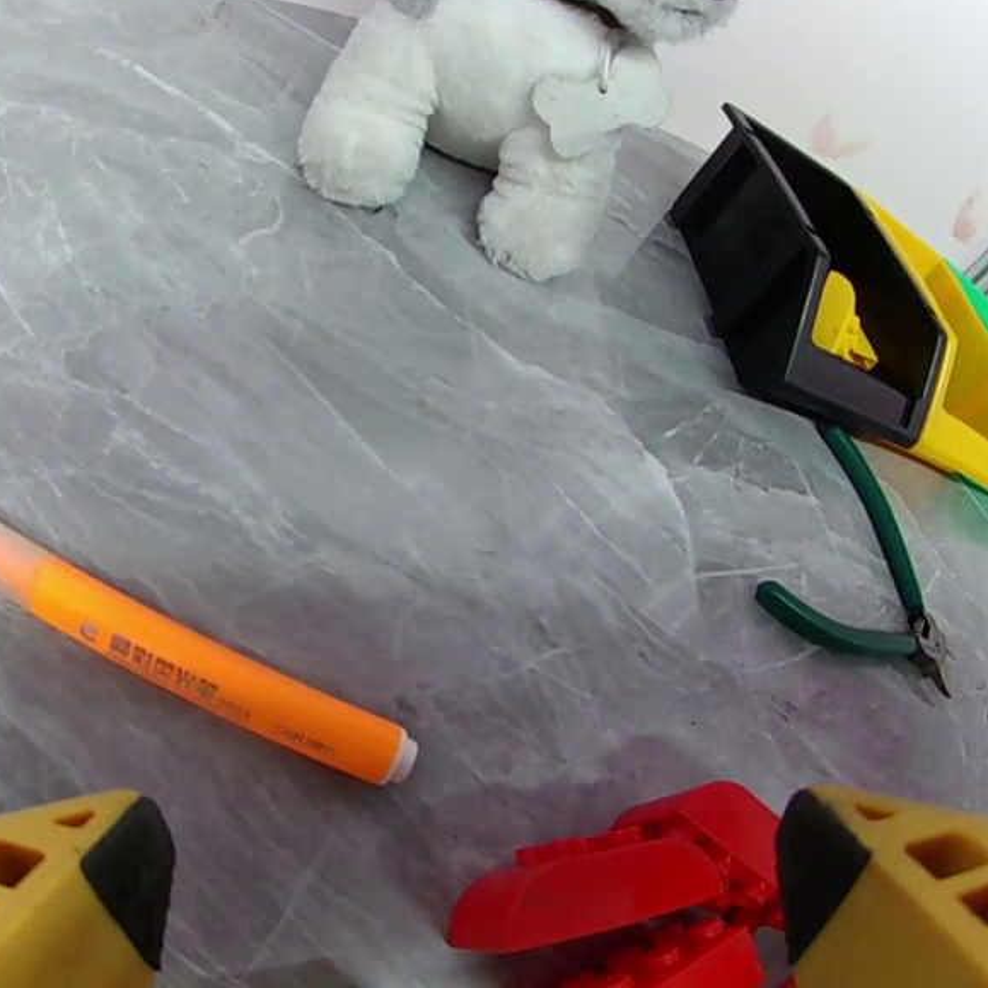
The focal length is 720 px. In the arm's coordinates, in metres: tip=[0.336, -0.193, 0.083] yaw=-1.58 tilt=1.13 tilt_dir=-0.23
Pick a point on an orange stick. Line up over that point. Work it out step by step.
Orange stick: pixel (183, 661)
Where the gripper would land: (343, 864)
Offset right in the picture ≈ -0.043 m
Offset up in the picture ≈ 0.040 m
Picture right, in the arm's axes = (cos(yaw), sin(yaw)) = (cos(-1.58), sin(-1.58)) = (-0.009, -1.000)
Picture up, in the arm's axes = (-sin(yaw), cos(yaw)) = (1.000, -0.009)
Move = offset right · picture right + offset up · picture up = -0.043 · (-0.009, -1.000) + 0.040 · (1.000, -0.009) = (0.040, 0.043) m
New position = tip + move = (0.336, -0.193) + (0.040, 0.043) = (0.376, -0.150) m
Length of the move = √(0.040² + 0.043²) = 0.059 m
Already lined up (within 0.02 m)? 0.059 ≥ 0.02, so no
